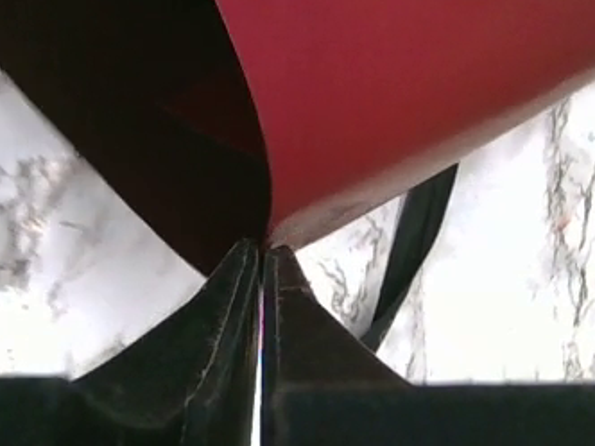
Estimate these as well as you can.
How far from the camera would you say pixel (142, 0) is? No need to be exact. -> Roughly 27 cm
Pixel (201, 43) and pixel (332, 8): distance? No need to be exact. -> Roughly 14 cm
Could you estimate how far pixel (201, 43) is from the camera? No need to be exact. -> Roughly 27 cm
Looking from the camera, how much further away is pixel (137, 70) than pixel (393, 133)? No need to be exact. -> Roughly 10 cm
